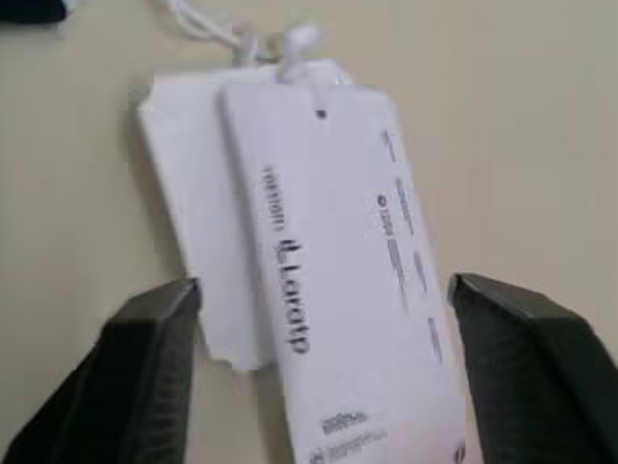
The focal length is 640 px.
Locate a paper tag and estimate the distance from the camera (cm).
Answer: (325, 339), 14 centimetres
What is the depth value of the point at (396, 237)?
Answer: Approximately 16 centimetres.
